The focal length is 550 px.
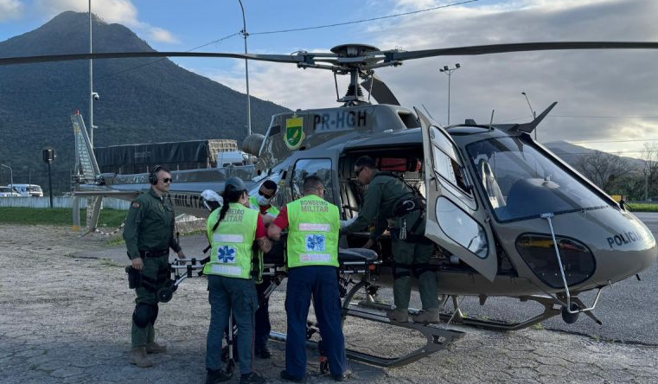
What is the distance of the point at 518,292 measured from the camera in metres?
4.96

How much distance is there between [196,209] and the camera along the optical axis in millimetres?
8532

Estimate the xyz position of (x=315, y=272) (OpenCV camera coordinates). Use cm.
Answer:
(-12, 72, 488)

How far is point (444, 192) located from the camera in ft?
15.2

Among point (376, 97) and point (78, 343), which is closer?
point (78, 343)

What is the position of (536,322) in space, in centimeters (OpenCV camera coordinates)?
(232, 145, 613)

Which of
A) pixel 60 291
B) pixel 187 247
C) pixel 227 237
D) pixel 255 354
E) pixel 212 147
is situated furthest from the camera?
pixel 212 147

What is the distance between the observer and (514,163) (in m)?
5.24

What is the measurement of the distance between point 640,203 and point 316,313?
136 feet

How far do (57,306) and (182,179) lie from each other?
2635 millimetres

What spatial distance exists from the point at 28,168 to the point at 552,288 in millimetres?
87059

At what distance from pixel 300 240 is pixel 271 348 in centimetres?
182

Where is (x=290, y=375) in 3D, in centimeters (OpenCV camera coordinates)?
(-34, 166, 494)

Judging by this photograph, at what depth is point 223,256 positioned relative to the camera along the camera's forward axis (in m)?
4.87

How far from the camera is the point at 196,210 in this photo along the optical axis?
28.1 ft

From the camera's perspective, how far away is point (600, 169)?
56.6m

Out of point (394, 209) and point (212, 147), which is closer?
point (394, 209)

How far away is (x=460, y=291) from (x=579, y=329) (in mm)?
2369

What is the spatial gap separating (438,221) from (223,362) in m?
2.64

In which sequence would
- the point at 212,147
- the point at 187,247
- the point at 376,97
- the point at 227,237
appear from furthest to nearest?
the point at 212,147 > the point at 187,247 > the point at 376,97 > the point at 227,237

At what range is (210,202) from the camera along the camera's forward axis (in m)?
5.77

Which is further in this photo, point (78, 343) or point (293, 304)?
point (78, 343)

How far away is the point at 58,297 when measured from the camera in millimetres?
8788
